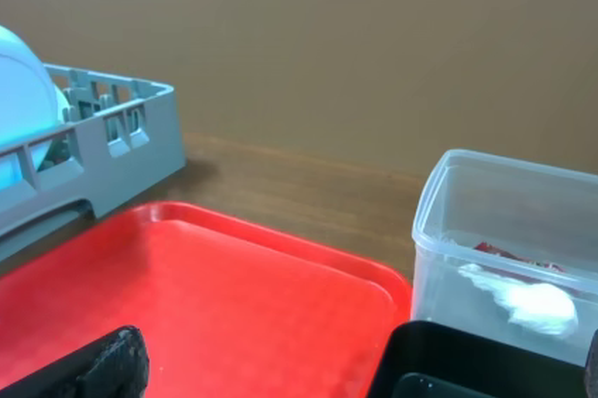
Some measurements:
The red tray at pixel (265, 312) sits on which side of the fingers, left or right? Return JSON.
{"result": "left"}
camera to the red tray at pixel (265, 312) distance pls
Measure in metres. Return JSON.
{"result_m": 0.364}
